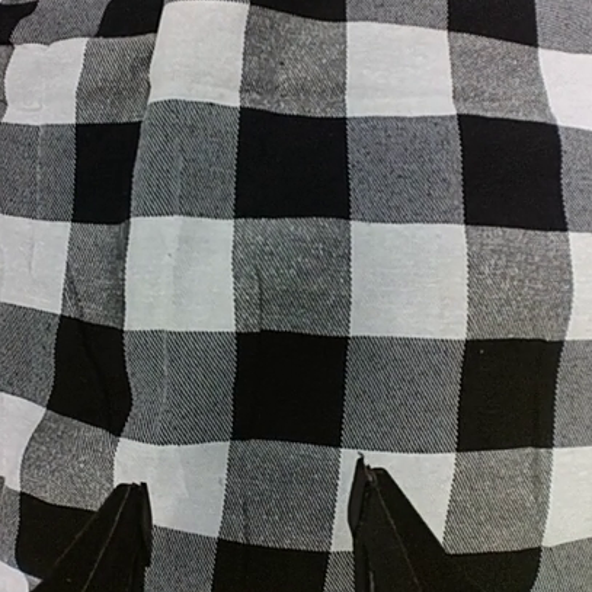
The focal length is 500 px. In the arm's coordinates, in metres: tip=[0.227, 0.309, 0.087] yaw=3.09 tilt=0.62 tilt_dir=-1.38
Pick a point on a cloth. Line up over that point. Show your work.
Cloth: pixel (294, 191)
Going straight down, the gripper lands at: (269, 436)
Offset right in the image ≈ 0.010 m
Offset up in the image ≈ 0.082 m
Image right, in the arm's axes = (cos(yaw), sin(yaw)) = (cos(3.09), sin(3.09)) = (-0.999, 0.052)
Image up, in the arm's axes = (-sin(yaw), cos(yaw)) = (-0.052, -0.999)
Move = offset right × image right + offset up × image up = 0.010 × (-0.999, 0.052) + 0.082 × (-0.052, -0.999) = (-0.014, -0.081) m
New position = tip + move = (0.227, 0.309) + (-0.014, -0.081) = (0.213, 0.228) m
Distance to move = √((-0.014)² + (-0.081)²) = 0.082 m
Lined up before the move (within 0.02 m)? 0.082 ≥ 0.02, so no
